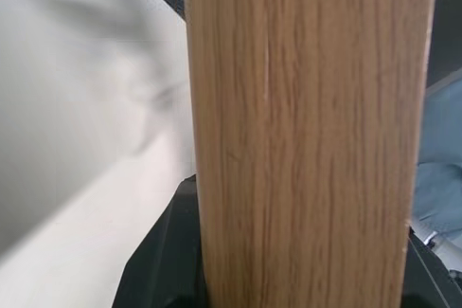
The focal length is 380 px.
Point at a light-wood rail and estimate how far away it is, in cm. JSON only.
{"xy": [303, 147], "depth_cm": 5.0}
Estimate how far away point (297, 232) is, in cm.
5.2
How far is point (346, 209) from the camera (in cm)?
5.2
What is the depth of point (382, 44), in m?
0.049
